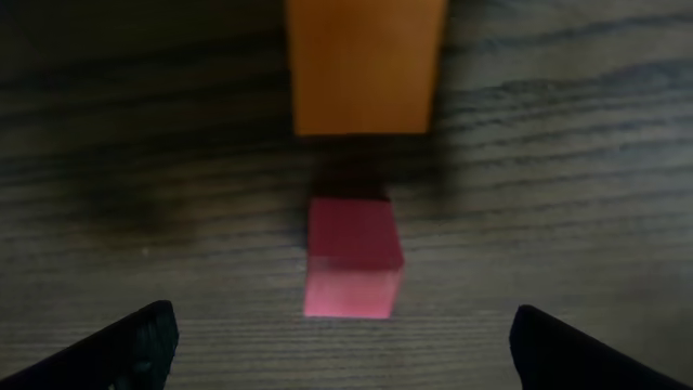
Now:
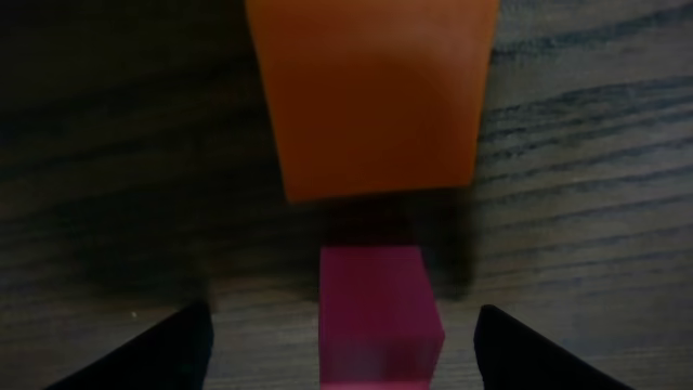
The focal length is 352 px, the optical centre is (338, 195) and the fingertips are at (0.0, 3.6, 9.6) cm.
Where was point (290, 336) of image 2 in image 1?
[278, 281]
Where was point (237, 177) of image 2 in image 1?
[249, 129]
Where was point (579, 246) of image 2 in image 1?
[517, 211]
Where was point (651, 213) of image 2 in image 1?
[569, 187]
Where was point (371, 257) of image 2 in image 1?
[351, 206]
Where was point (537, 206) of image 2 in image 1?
[484, 174]
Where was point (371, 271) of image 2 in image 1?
[351, 215]
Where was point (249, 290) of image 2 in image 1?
[248, 234]
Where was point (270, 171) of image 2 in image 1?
[275, 127]
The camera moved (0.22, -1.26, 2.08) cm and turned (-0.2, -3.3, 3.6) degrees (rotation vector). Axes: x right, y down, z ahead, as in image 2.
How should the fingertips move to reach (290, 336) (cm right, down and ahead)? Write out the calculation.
Match in image 1: (278, 281)
Lens distortion: small
With the camera's turn undone = (278, 281) rotated by (0.2, 3.3, -3.6) degrees = (304, 282)
Parallax in y = 282 − 336 = -54 px
Pixels from centre = 282 − 195 = 87 px
Depth = (focal length × move down − pixels from centre × move ahead) / parallax = (352 × (-1.26) − 87 × 2.08) / (-54) = (-443.52 − 180.96) / (-54) = -624.48 / (-54) = 11.6 cm
Right of the camera = (x − centre x) × depth / focal length = (290 − 338) × 11.6 / 352 = -1.6 cm
Down from the camera = (y − centre y) × depth / focal length = (336 − 195) × 11.6 / 352 = 4.6 cm
Offset = (right, down, depth) − fingertips = (-1.6, 4.6, 11.6) − (0.0, 3.6, 9.6) = (-1.6, 1.0, 2.0) cm
Between the fingers? no
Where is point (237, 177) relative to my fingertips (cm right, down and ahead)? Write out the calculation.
Match in image 1: (249, 129)
Lens distortion: small
With the camera's turn undone = (249, 129) rotated by (0.2, 3.3, -3.6) degrees = (266, 134)
Parallax in y = 134 − 177 = -43 px
Pixels from centre = 134 − 195 = -61 px
Depth = (focal length × move down − pixels from centre × move ahead) / parallax = (352 × (-1.26) − (-61) × 2.08) / (-43) = (-443.52 − (-126.88)) / (-43) = -316.64 / (-43) = 7.4 cm
Right of the camera = (x − centre x) × depth / focal length = (237 − 338) × 7.4 / 352 = -2.1 cm
Down from the camera = (y − centre y) × depth / focal length = (177 − 195) × 7.4 / 352 = -0.4 cm
Offset = (right, down, depth) − fingertips = (-2.1, -0.4, 7.4) − (0.0, 3.6, 9.6) = (-2.1, -4.0, -2.2) cm
Between the fingers? no
